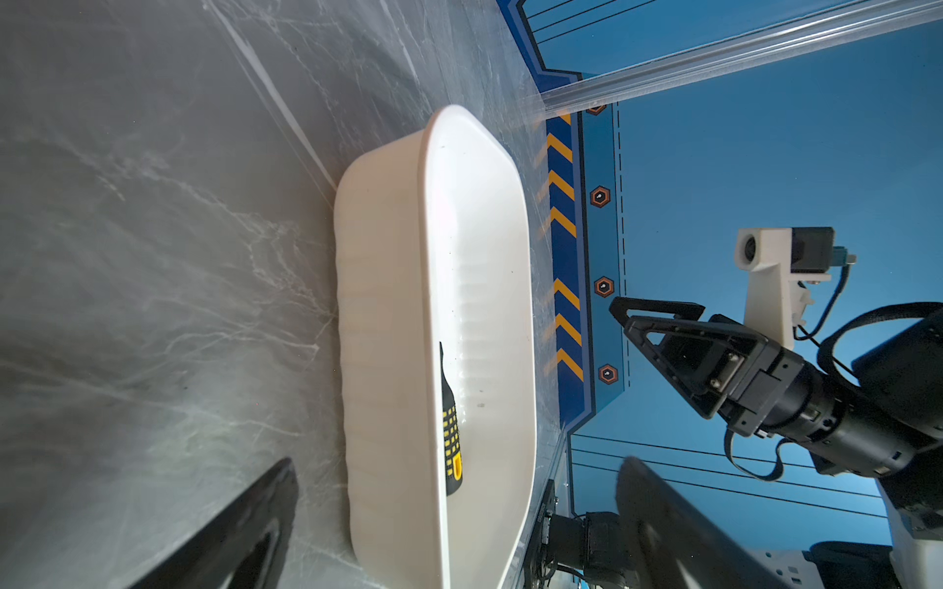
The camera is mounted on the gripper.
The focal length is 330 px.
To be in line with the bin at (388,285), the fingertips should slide 1 inch to the left.
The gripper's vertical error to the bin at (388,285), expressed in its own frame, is 1 inch up.
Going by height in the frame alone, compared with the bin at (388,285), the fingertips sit lower.
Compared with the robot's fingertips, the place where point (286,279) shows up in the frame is higher.
